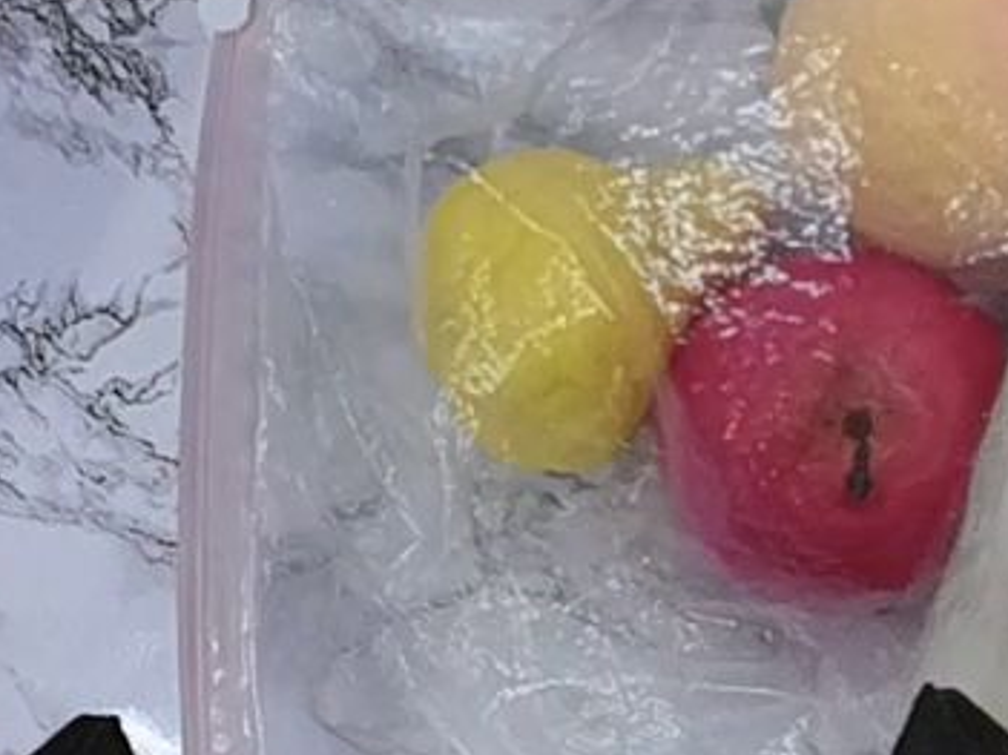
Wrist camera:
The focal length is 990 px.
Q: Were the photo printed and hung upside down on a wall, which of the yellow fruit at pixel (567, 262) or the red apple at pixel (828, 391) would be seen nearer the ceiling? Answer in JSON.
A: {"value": "the red apple"}
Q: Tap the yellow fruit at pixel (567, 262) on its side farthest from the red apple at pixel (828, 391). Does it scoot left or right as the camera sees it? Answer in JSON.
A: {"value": "right"}
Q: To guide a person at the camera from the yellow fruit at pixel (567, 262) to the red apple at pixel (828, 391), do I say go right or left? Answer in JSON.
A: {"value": "right"}
